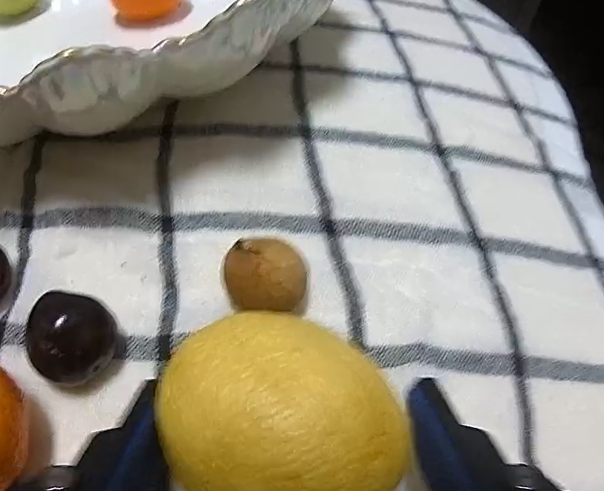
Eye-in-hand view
[request] Which one is more distant from the lens: pixel [383, 389] or pixel [195, 53]?
[reply] Pixel [195, 53]
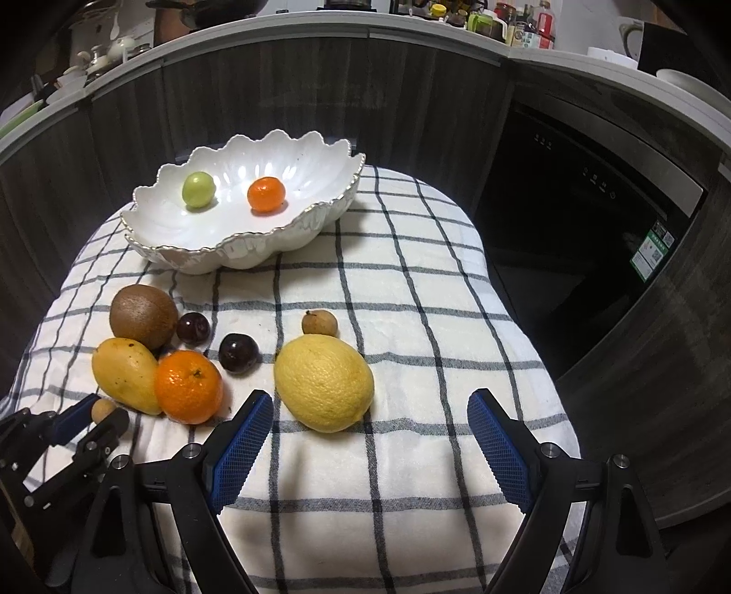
[request] Which one is more distant from the lens: pixel [412, 248] or pixel [157, 331]?
[reply] Pixel [412, 248]
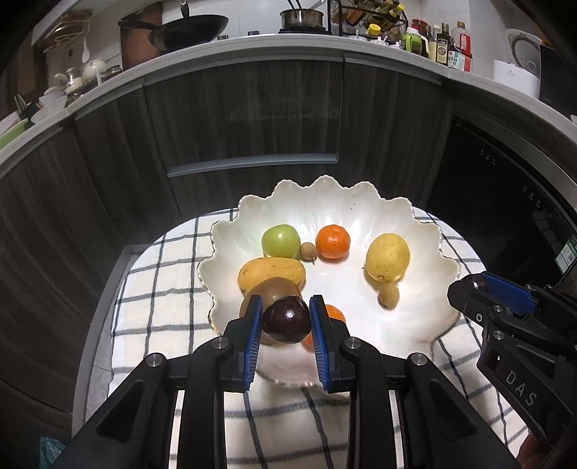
[request] Which one is more distant from the lens: pixel [332, 213] or pixel [333, 166]?
[reply] Pixel [333, 166]
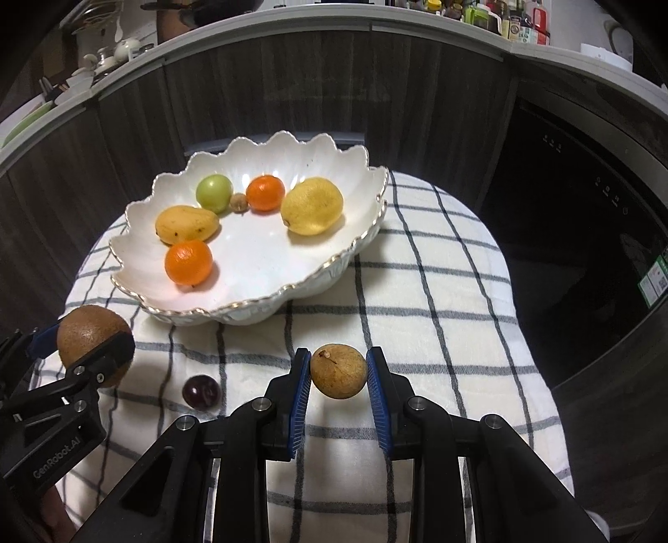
[request] Which one is more distant from the lens: pixel [155, 266] or pixel [470, 348]?
[reply] Pixel [155, 266]
